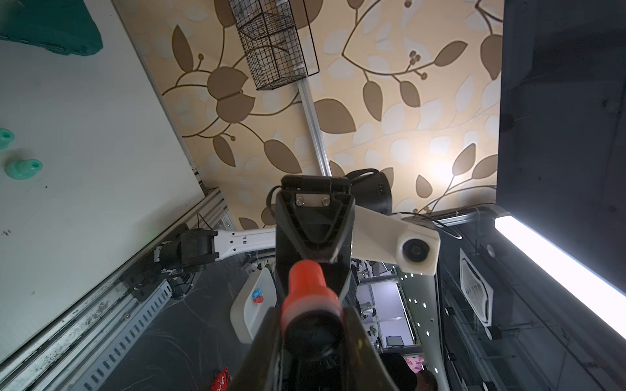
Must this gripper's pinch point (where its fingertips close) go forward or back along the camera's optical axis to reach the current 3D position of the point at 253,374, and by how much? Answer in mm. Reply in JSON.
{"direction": "back", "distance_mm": 35}

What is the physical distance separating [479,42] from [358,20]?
31.5 centimetres

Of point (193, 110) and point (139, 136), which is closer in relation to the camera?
point (139, 136)

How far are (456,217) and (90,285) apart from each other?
943mm

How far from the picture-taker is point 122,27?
55.0 centimetres

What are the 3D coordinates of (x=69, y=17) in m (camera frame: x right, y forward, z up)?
(-0.434, 0.391, 0.299)

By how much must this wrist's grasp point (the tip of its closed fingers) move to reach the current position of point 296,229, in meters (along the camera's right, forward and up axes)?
(-0.012, 0.069, 0.026)

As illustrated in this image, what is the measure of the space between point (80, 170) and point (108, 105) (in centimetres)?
16.1

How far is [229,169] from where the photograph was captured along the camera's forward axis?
30.37 inches

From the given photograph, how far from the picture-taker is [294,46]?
579 millimetres

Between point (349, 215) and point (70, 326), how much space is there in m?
0.488

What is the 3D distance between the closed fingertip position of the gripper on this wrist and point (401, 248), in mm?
131

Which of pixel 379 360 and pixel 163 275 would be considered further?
pixel 163 275

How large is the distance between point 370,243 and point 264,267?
0.748m

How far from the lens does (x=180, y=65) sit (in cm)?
65.8

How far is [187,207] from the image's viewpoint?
2.090 ft

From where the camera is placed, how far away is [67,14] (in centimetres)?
38.8

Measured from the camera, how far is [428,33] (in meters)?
0.565

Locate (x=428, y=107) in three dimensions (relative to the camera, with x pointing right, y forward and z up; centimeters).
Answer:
(33.4, 62.9, 23.6)

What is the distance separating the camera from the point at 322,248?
0.476 ft

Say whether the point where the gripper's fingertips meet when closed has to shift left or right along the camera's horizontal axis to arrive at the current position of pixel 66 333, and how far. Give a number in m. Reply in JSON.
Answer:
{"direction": "left", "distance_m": 0.386}

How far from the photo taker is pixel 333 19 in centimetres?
57.0

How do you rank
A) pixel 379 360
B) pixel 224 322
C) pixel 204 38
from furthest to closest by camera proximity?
pixel 224 322
pixel 204 38
pixel 379 360

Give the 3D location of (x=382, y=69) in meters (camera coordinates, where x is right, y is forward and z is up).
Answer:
(0.195, 0.604, 0.325)

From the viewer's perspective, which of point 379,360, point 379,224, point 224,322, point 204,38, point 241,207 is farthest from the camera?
point 241,207

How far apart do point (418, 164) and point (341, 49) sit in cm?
39.2

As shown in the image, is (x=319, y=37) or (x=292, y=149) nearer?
(x=319, y=37)
